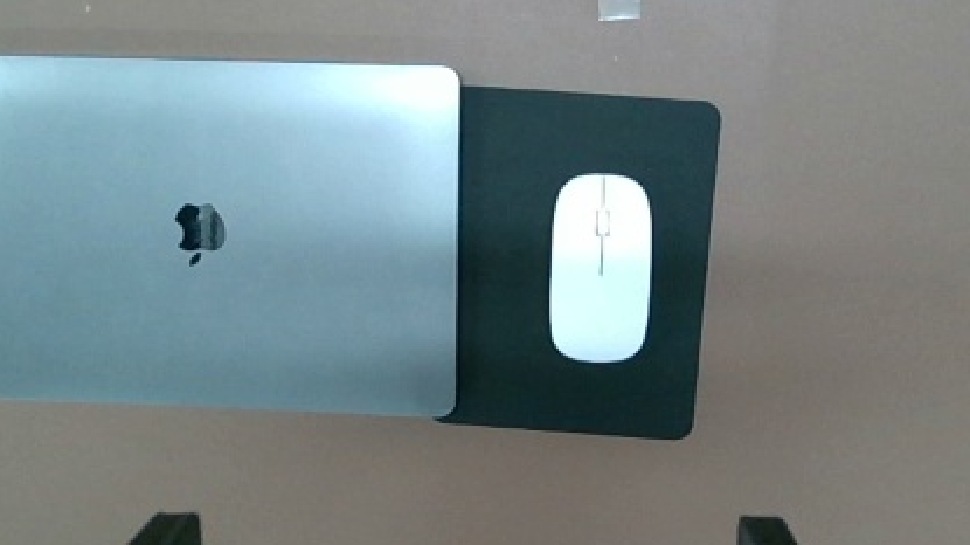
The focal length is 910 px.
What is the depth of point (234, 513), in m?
0.573
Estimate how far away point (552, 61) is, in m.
0.528
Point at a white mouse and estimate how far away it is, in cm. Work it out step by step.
Position in the image: (601, 214)
Edges: (600, 174), (600, 361)
Apparent size = 361 - 174 = 187 px
Actual size ≈ 11.3 cm
Depth = focal length × actual size / apparent size = 910 × 11.3 / 187 = 55.0 cm
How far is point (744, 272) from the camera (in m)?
0.540
